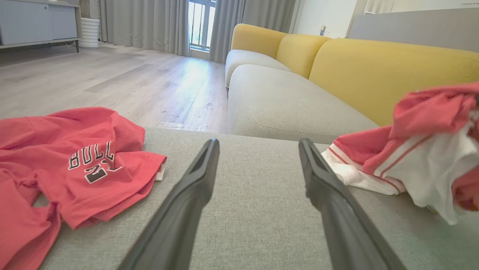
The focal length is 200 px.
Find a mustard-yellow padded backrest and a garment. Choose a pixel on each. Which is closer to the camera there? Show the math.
Mustard-yellow padded backrest: at (369, 71), depth ≈ 97.3 cm
Garment: at (445, 154), depth ≈ 21.0 cm
Comparison: 21.0 < 97.3
Closer to the camera: garment
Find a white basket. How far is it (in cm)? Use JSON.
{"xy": [88, 41], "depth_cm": 245.9}
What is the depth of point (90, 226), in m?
0.179
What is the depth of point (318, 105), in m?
0.776
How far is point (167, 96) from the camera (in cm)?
156.6
